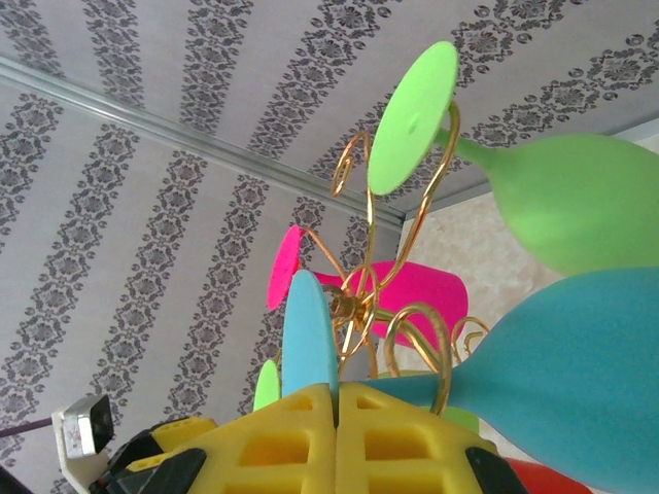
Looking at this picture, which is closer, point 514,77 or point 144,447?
point 144,447

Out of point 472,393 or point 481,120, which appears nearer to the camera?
point 472,393

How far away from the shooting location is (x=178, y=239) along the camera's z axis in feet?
2.611

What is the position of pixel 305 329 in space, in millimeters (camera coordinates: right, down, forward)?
(-7, 23, 118)

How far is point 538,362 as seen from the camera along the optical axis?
12.7 centimetres

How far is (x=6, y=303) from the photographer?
26.76 inches

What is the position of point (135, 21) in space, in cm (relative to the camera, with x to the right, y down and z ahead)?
(-25.9, -30.7, 53.4)

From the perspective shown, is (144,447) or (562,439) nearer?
(562,439)

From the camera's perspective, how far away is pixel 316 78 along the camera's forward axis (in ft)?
1.845

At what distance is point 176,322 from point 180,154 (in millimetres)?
334

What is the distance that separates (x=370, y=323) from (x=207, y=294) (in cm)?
63.7

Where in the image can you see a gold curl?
[445, 360]

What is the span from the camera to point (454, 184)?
75.3 centimetres

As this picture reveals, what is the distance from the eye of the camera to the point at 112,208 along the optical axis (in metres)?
0.757

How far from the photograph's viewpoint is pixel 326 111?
0.635 meters

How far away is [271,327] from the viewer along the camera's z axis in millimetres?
846

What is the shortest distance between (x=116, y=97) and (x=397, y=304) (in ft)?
2.247

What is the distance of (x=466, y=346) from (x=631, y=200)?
0.415 metres
